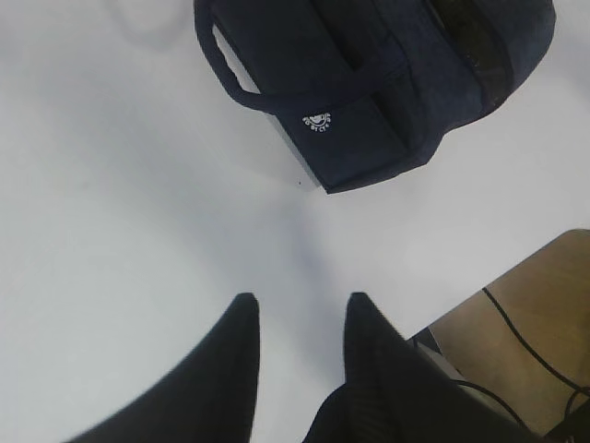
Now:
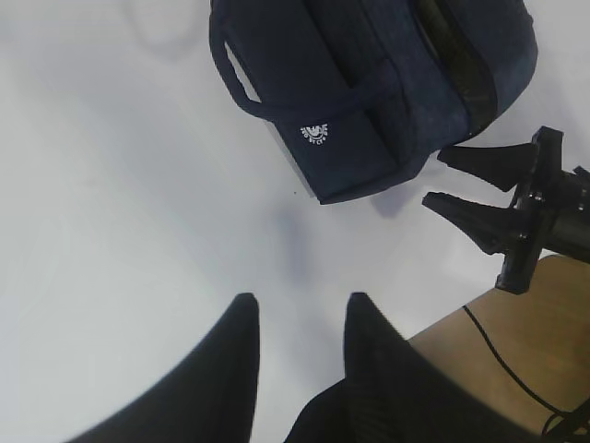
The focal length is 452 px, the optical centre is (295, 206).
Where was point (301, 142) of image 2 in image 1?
[303, 131]
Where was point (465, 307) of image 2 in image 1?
[484, 289]
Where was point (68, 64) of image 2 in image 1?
[50, 64]
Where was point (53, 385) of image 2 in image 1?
[65, 401]
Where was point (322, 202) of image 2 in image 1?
[328, 191]
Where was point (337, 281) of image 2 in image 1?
[350, 273]
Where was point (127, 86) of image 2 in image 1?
[115, 83]
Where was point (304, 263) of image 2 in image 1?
[314, 257]
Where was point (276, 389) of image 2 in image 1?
[293, 389]
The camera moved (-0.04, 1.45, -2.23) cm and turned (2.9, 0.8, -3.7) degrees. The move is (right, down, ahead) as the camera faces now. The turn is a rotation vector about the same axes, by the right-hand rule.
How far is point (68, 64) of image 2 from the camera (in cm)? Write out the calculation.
Match in image 1: (50, 64)
Lens distortion: small
Corrected for the turn = (50, 64) rotated by (-2.9, -0.8, 3.7) degrees = (55, 72)
Disparity in x = 55 - 68 = -13 px
Pixels from centre = 55 - 295 = -240 px
Depth = (focal length · move right - pixels from centre · move ahead) / disparity = (452 · (-0.04) - (-240) · (-2.23)) / (-13) = (-18.08 - 535.2) / (-13) = -553.28 / (-13) = 42.6 cm
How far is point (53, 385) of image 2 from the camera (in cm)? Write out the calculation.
Match in image 1: (65, 401)
Lens distortion: small
Corrected for the turn = (65, 401) rotated by (-2.9, -0.8, 3.7) degrees = (38, 414)
Disparity in y = 414 - 385 = 29 px
Pixels from centre = 414 - 206 = 208 px
Depth = (focal length · move down - pixels from centre · move ahead) / disparity = (452 · 1.45 - 208 · (-2.23)) / 29 = (655.4 - (-463.84)) / 29 = 1119.24 / 29 = 38.6 cm
